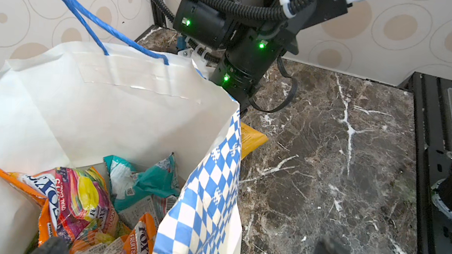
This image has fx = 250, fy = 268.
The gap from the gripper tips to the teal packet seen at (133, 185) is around 0.27 meters.
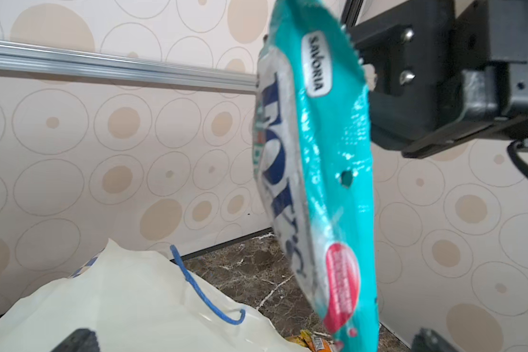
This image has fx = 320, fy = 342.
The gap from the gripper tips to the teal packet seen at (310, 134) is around 0.07 meters.
